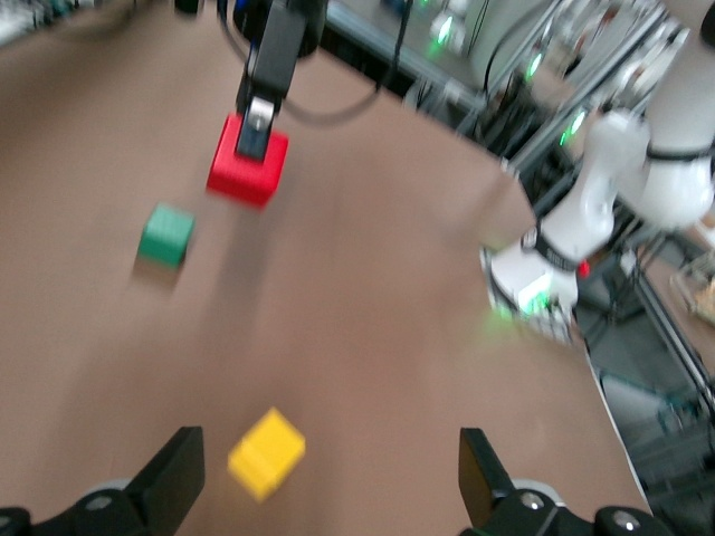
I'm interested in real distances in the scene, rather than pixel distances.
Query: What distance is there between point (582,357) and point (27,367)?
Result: 97.5 centimetres.
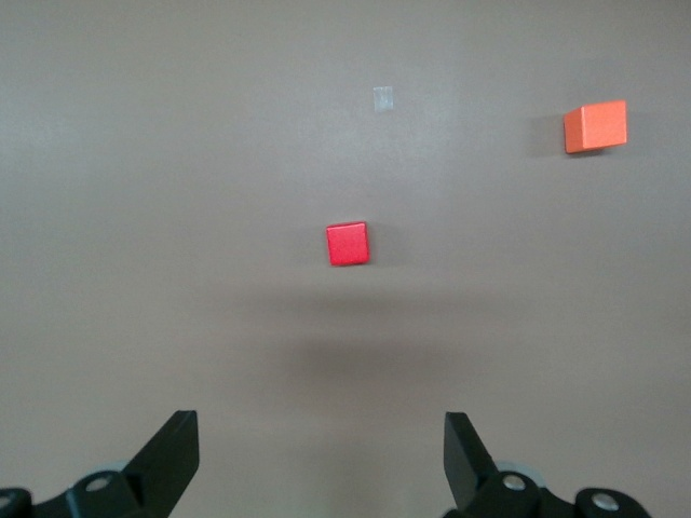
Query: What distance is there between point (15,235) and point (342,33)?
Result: 54.2 centimetres.
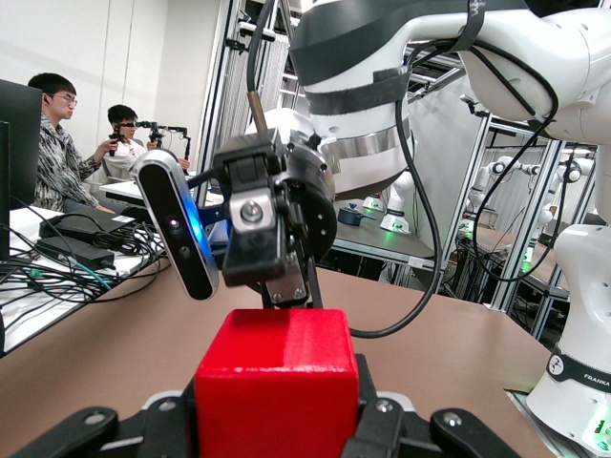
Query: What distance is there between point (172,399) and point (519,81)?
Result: 42.7 centimetres.
